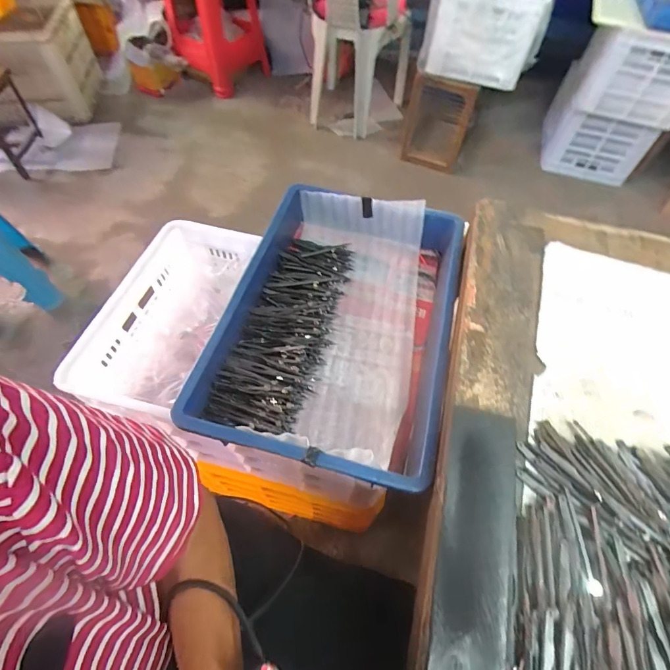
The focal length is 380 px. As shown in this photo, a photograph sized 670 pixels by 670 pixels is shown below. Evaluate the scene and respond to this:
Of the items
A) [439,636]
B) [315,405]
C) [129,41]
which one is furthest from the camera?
[129,41]

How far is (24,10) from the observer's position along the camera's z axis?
55.07 inches

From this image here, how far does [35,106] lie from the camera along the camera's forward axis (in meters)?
1.445

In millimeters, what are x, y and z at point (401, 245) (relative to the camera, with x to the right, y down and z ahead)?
(114, -153, 655)

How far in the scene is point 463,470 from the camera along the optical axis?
13.57 inches

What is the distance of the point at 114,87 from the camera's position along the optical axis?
5.325 ft

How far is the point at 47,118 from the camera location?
1.465 m

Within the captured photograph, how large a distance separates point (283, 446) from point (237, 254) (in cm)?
40.6

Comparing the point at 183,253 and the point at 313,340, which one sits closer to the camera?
the point at 313,340

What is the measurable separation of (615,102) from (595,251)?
1225 mm

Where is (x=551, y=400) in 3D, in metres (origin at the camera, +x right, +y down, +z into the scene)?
(0.225, 0.068, 0.396)

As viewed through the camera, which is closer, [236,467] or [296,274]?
[296,274]

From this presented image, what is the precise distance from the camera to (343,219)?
646 millimetres

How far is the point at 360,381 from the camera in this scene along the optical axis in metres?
0.524

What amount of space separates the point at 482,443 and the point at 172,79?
2.093 m

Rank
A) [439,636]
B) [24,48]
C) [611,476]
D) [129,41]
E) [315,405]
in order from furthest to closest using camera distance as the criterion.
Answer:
[129,41], [24,48], [315,405], [611,476], [439,636]

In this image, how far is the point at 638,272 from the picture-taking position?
0.501m

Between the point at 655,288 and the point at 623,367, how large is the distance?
144 millimetres

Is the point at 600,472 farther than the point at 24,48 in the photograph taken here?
No

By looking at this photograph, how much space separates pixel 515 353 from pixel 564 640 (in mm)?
252

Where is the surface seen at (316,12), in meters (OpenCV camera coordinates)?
(-0.064, -1.140, 1.345)

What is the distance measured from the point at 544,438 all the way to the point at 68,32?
198.2 cm

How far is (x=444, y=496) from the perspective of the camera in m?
0.338
